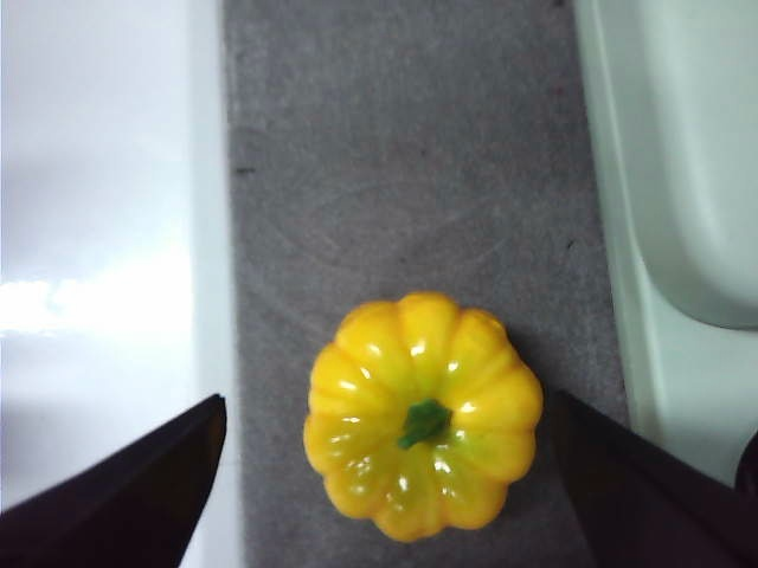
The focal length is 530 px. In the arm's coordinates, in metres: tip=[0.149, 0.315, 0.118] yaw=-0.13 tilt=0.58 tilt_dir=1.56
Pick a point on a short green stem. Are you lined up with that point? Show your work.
Short green stem: pixel (428, 419)
Going straight down, the gripper lands at: (400, 406)
Gap right in the picture ≈ 0.008 m
Gap up in the picture ≈ -0.004 m
Picture right, in the arm's axes = (cos(yaw), sin(yaw)) = (cos(-0.13), sin(-0.13)) = (0.992, -0.130)
Picture up, in the arm's axes = (-sin(yaw), cos(yaw)) = (0.130, 0.992)
Move = gap right × picture right + gap up × picture up = 0.008 × (0.992, -0.130) + (-0.004) × (0.130, 0.992) = (0.007, -0.005) m
Goal = tip + move = (0.149, 0.315) + (0.007, -0.005) = (0.156, 0.310) m
Distance to move = √(0.007² + (-0.005)²) = 0.009 m
Lined up (within 0.02 m)? 0.009 < 0.02, so yes
